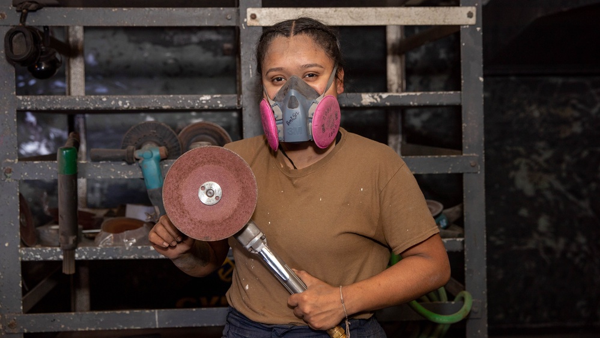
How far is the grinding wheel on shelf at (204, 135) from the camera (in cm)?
243.2
